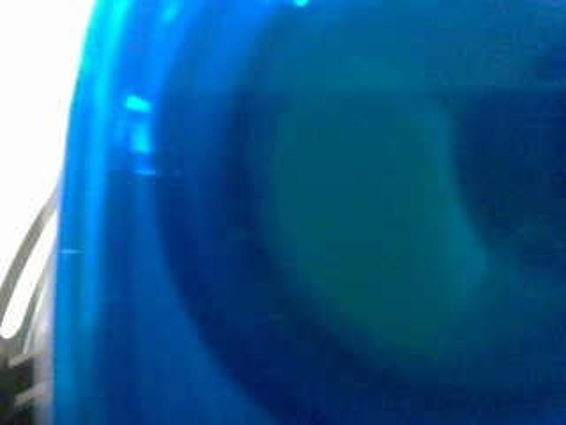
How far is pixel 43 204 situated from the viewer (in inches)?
6.70

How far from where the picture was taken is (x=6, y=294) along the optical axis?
0.536 ft

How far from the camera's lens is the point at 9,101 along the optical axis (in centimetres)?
21.6

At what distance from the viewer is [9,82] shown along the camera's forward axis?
21.9cm

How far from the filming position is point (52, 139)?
0.21 meters

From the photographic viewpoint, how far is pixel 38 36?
0.742 ft

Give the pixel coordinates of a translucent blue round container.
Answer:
(331,220)

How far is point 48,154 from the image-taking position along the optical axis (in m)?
0.21
